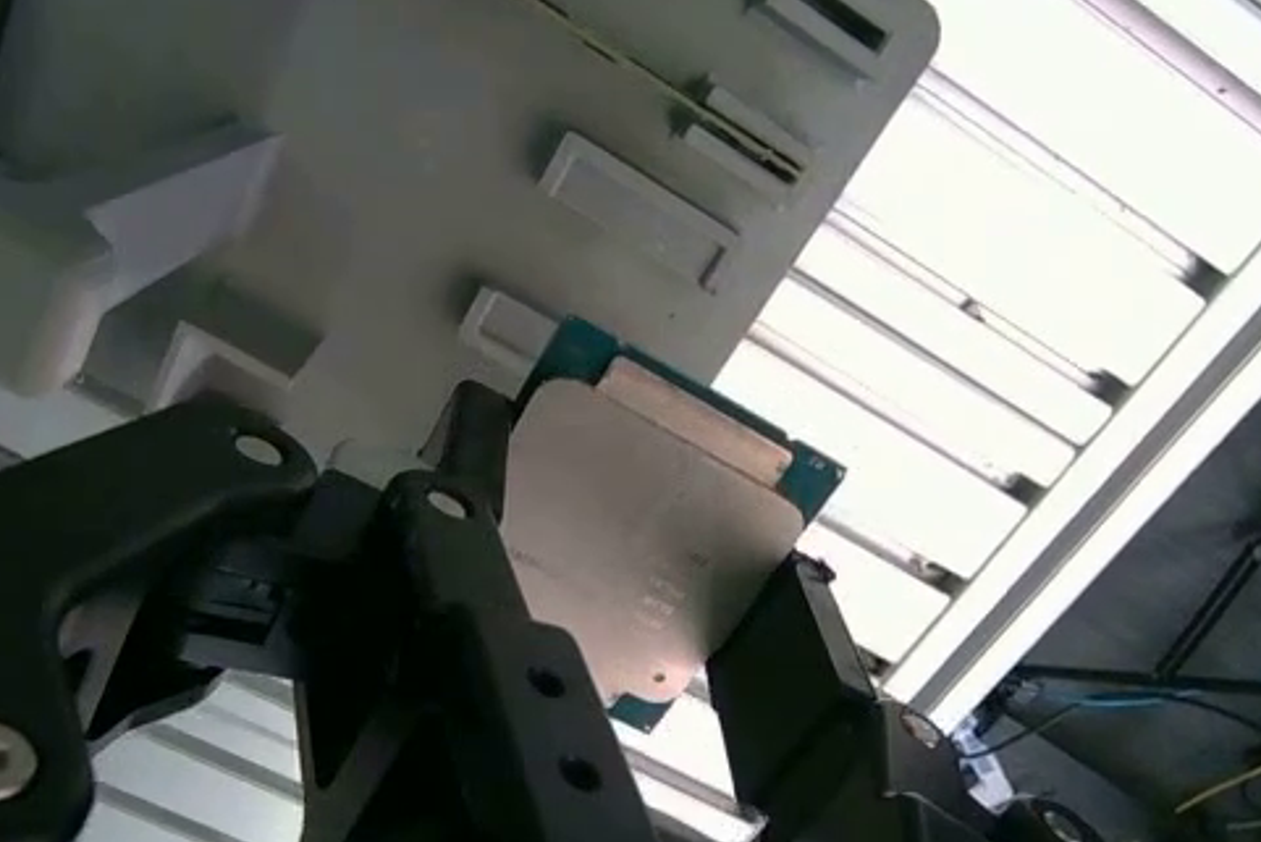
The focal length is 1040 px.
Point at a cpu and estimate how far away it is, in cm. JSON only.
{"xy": [659, 536], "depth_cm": 14.3}
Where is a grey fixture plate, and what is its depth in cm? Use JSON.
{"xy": [384, 100], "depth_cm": 27.9}
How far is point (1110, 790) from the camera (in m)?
1.409
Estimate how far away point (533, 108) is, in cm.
27.9
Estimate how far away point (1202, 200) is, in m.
0.296
